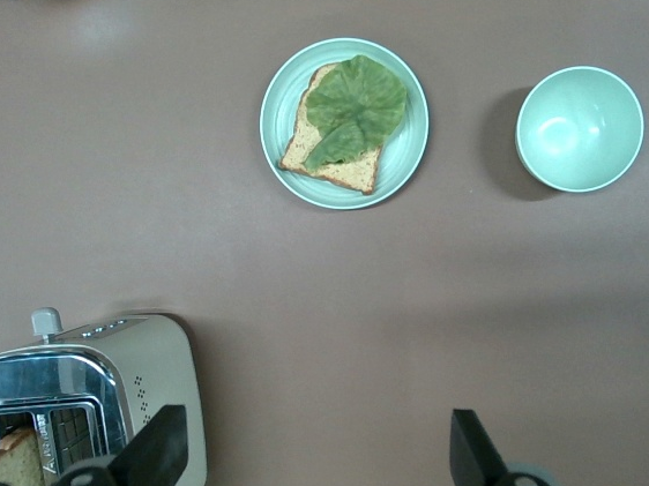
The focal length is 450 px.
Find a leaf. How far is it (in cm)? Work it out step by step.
Location: (356, 106)
Opposite edges: (304, 166), (388, 70)
Size in pixels = sqrt((388 - 304)^2 + (166 - 70)^2) = 128 px
True size ≈ 15.2 cm
Depth = focal length * true size / size in pixels = 450 * 15.2 / 128 = 53.4 cm
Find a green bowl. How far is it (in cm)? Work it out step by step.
Location: (581, 120)
Opposite edges: (516, 129), (642, 129)
Size in pixels = 642 - 516 = 126 px
True size ≈ 13.3 cm
Depth = focal length * true size / size in pixels = 450 * 13.3 / 126 = 47.5 cm
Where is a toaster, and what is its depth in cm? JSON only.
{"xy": [91, 383], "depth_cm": 41.1}
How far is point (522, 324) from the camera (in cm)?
55.9
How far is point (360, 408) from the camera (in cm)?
57.8
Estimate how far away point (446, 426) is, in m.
0.572
